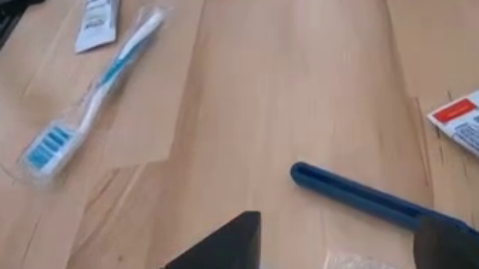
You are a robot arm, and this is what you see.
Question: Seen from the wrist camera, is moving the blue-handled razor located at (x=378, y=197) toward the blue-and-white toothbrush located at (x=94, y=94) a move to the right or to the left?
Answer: left

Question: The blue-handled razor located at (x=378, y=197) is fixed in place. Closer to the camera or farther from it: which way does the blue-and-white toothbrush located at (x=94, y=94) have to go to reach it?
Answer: closer

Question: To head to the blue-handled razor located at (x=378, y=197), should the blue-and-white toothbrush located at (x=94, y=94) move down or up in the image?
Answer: down

